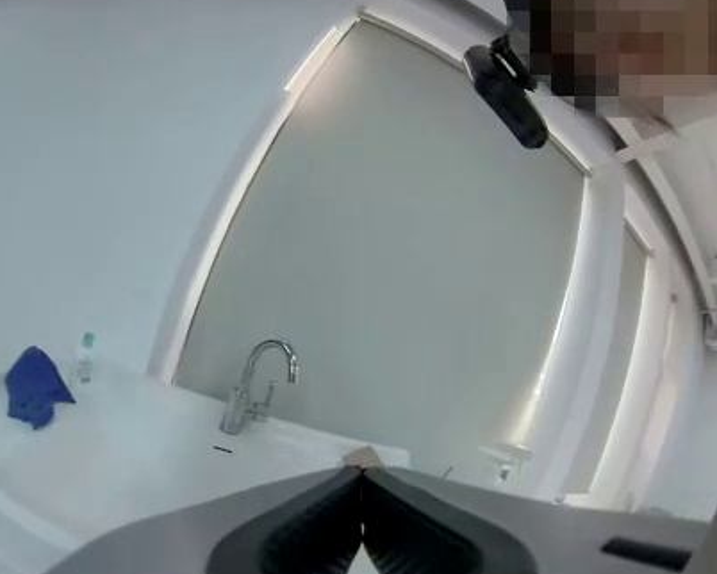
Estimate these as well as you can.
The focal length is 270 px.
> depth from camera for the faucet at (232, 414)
roughly 21.1 inches
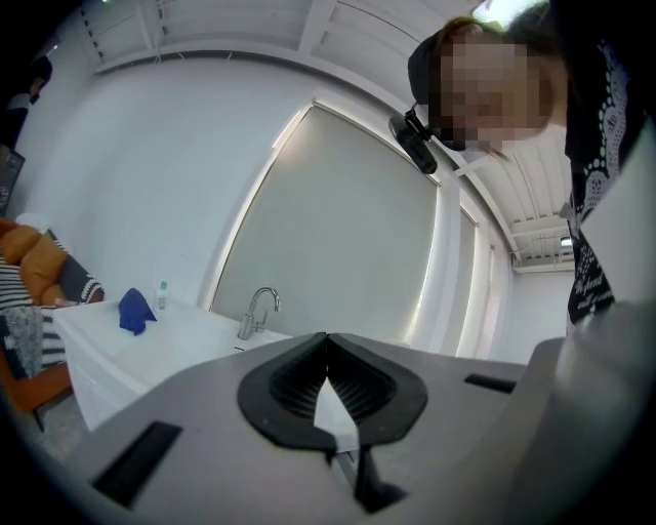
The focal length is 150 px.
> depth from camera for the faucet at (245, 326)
roughly 22.5 inches
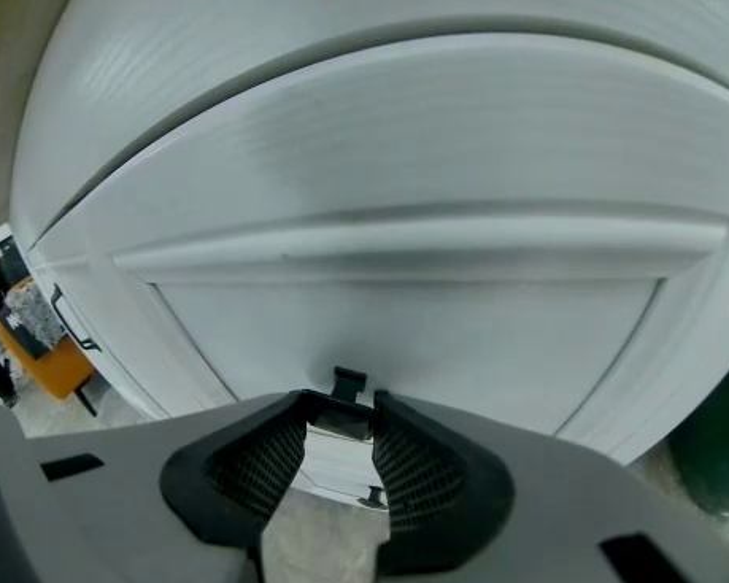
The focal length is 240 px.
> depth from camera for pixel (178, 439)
roughly 2.1 inches
